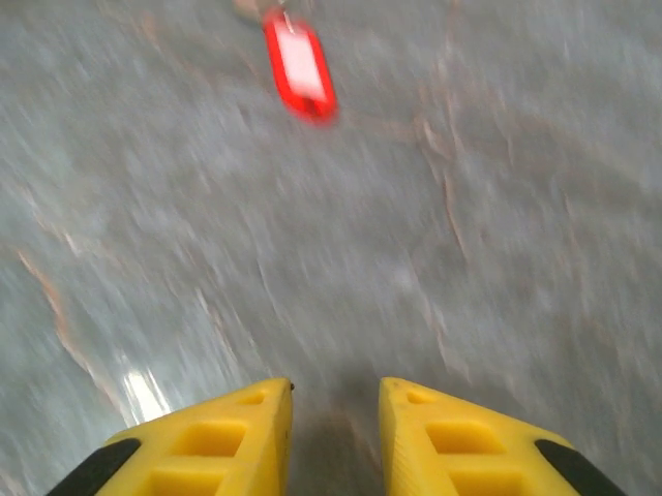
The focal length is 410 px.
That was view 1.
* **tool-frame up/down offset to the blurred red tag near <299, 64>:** Up by 0.07 m
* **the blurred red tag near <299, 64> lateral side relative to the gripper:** Left
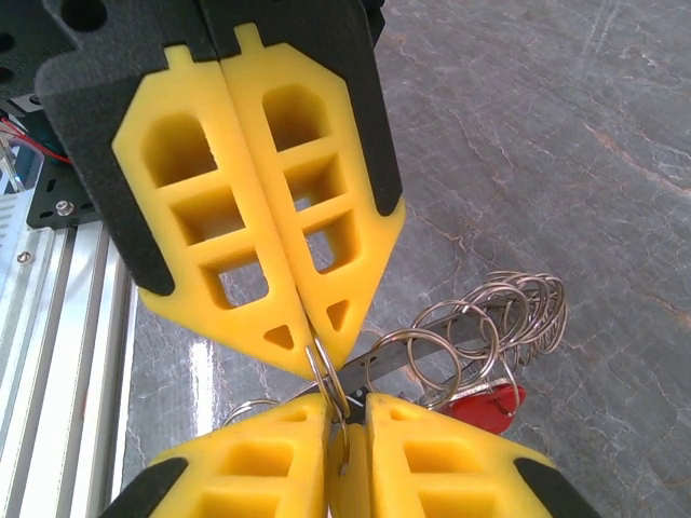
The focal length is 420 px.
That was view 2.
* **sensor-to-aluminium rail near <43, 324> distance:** 0.31 m
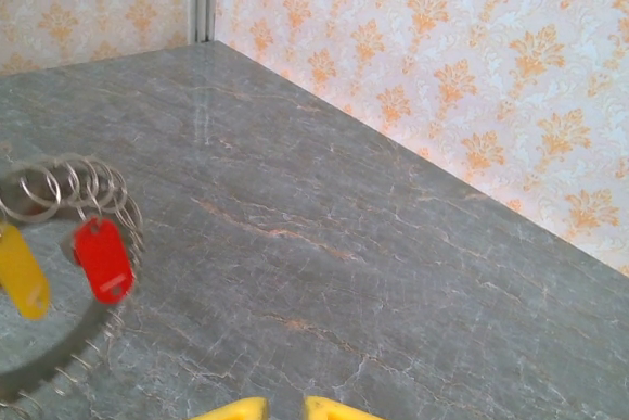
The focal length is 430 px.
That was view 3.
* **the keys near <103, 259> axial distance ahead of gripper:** 0.12 m
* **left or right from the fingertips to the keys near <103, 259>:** Left
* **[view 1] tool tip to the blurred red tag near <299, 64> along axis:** 0.09 m
